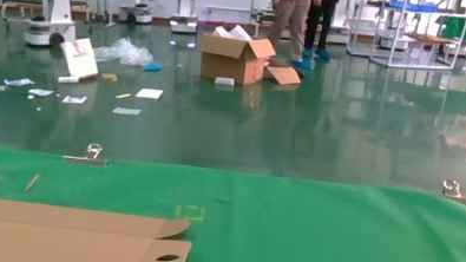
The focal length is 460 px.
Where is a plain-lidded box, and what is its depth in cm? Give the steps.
Position in the image: (238, 60)
Edges: (202, 57), (264, 62)
Apparent size = √((264 − 202)² + (62 − 57)²) = 62 px
Actual size ≈ 58.9 cm
Distance from the camera = focal length × actual size ÷ apparent size = 460 × 58.9 ÷ 62 = 437.0 cm
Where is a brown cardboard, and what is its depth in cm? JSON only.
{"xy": [0, 209], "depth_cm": 60.0}
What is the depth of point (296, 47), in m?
4.806
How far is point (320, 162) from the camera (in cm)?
286.9
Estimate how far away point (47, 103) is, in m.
3.572
